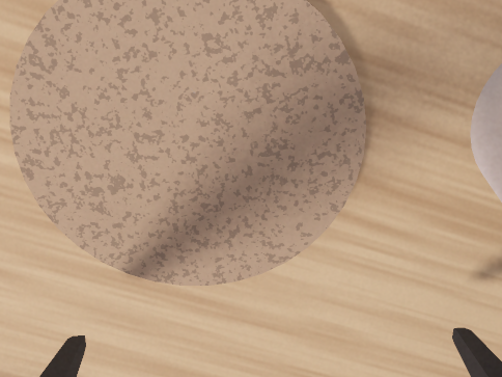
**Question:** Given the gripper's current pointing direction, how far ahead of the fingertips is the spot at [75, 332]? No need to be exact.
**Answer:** Around 2 centimetres.

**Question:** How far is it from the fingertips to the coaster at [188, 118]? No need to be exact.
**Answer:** Around 6 centimetres.

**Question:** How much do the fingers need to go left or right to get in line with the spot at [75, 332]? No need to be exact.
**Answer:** Left by 6 centimetres.

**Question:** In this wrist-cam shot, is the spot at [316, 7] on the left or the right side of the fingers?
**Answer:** Right.

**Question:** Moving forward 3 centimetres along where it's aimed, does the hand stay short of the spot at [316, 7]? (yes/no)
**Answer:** No.

